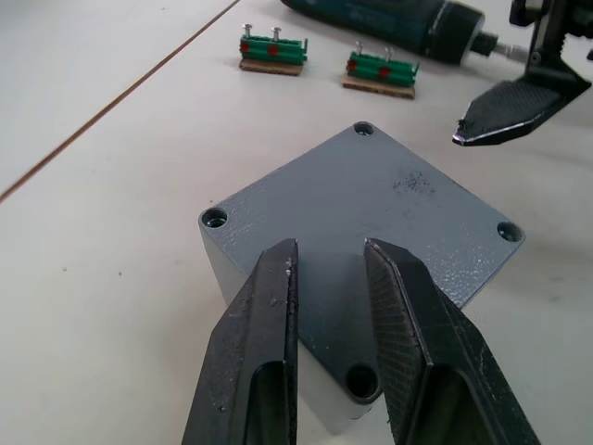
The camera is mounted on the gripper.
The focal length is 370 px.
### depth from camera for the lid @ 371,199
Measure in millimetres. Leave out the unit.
119

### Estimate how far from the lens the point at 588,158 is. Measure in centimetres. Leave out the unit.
22

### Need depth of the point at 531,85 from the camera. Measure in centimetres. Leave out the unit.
16

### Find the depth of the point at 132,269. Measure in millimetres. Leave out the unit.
156

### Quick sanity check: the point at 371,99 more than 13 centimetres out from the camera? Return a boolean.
True

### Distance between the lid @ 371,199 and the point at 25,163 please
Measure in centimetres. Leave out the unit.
19

